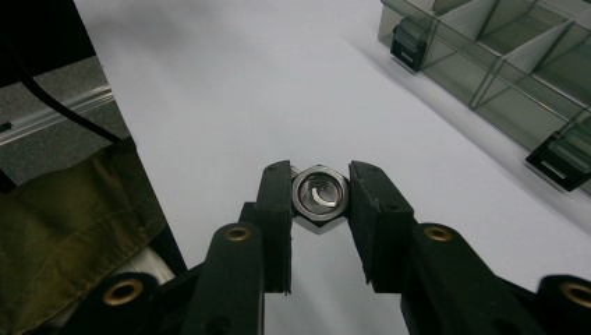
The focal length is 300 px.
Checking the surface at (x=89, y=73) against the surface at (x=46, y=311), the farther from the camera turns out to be the surface at (x=89, y=73).
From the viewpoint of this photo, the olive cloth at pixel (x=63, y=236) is 17.9 cm away.
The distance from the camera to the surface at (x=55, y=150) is 99.6 cm.
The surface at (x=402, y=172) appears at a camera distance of 18.1 cm.
